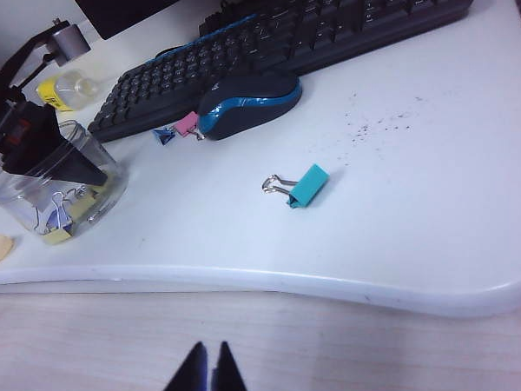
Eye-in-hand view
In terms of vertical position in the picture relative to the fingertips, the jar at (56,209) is further up.
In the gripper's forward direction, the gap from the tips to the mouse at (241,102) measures 25 cm.
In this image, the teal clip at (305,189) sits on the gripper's right.
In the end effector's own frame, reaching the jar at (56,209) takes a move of 16 cm left, 11 cm down and 22 cm forward.
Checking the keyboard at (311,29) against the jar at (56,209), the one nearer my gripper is the jar.
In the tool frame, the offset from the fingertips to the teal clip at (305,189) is 4 cm right, 4 cm down and 14 cm forward.
